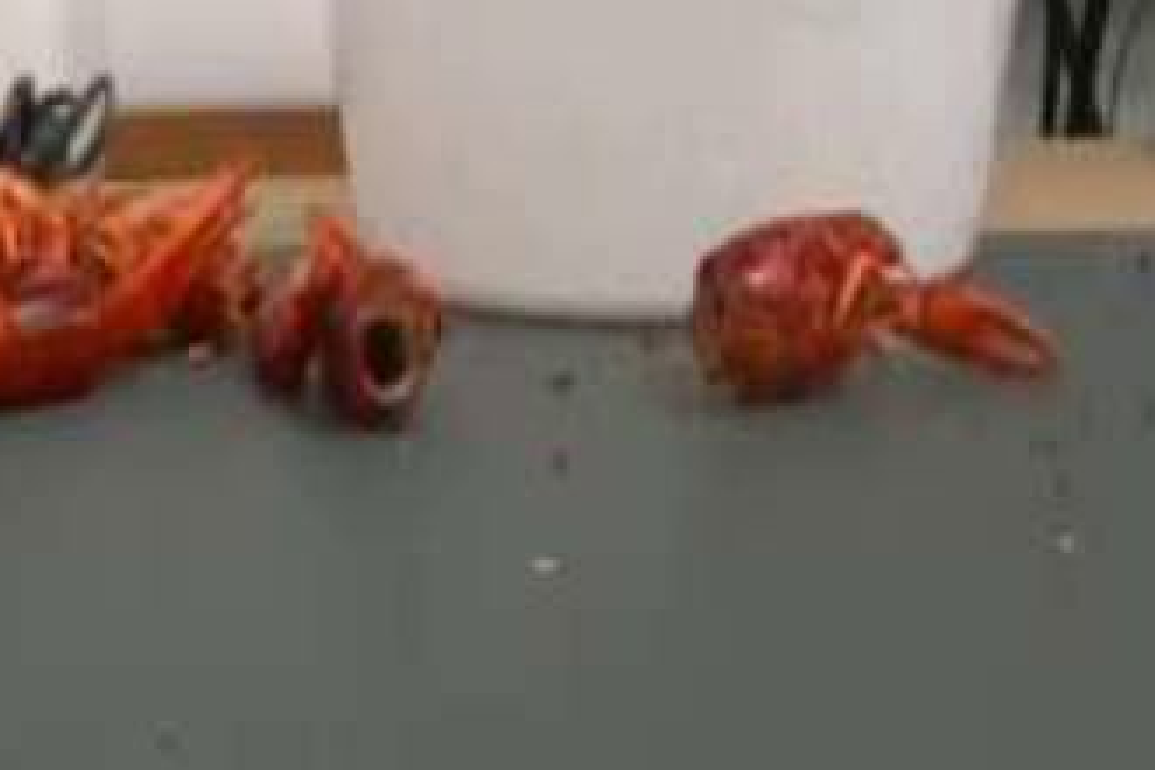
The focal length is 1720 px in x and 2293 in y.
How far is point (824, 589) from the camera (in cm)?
28.5
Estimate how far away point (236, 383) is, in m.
0.406
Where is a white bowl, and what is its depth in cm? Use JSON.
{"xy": [610, 50], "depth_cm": 42.5}
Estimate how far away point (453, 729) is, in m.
0.243
